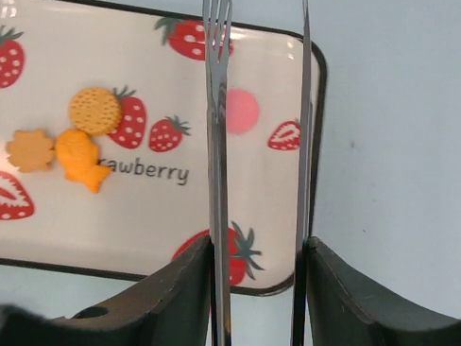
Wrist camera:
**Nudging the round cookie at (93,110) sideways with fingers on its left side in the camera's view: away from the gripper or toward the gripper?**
toward the gripper

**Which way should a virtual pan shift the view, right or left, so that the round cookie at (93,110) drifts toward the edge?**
right

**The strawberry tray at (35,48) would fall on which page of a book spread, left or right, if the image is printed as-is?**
left

